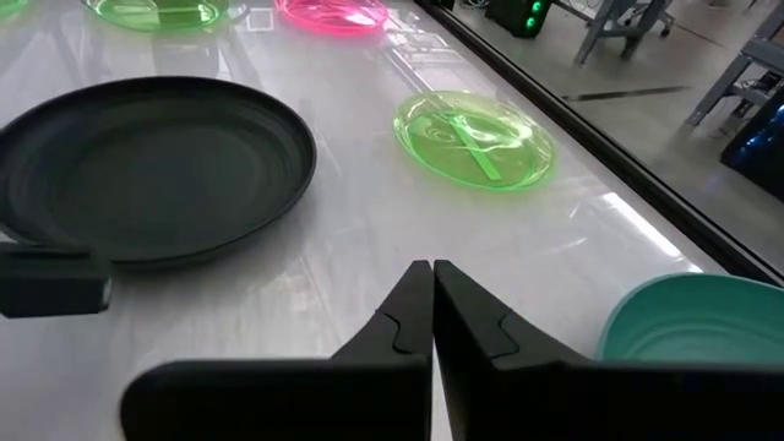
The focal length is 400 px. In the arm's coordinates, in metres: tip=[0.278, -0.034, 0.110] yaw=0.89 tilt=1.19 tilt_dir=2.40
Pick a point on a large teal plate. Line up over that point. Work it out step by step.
Large teal plate: pixel (695, 317)
Going straight down, the gripper lands: below the image
Gap right in the image ≈ 0.206 m
Gap up in the image ≈ 0.079 m
Image right, in the arm's axes = (cos(yaw), sin(yaw)) = (cos(0.89), sin(0.89)) = (0.629, 0.777)
Image up, in the arm's axes = (-sin(yaw), cos(yaw)) = (-0.777, 0.629)
Move = gap right × image right + gap up × image up = 0.206 × (0.629, 0.777) + 0.079 × (-0.777, 0.629) = (0.068, 0.210) m
Target = tip + move = (0.278, -0.034) + (0.068, 0.210) = (0.346, 0.176) m
Length of the move = √(0.068² + 0.210²) = 0.221 m
Lined up to begin with (within 0.02 m)? 0.221 ≥ 0.02, so no
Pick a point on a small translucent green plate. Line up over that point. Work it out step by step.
Small translucent green plate: pixel (478, 141)
Going straight down, the gripper lands: below the image
Gap right in the image ≈ 0.092 m
Gap up in the image ≈ 0.275 m
Image right, in the arm's axes = (cos(yaw), sin(yaw)) = (cos(0.89), sin(0.89)) = (0.629, 0.777)
Image up, in the arm's axes = (-sin(yaw), cos(yaw)) = (-0.777, 0.629)
Move = gap right × image right + gap up × image up = 0.092 × (0.629, 0.777) + 0.275 × (-0.777, 0.629) = (-0.156, 0.244) m
Target = tip + move = (0.278, -0.034) + (-0.156, 0.244) = (0.122, 0.210) m
Length of the move = √((-0.156)² + 0.244²) = 0.290 m
Lined up to begin with (within 0.02 m)? 0.290 ≥ 0.02, so no
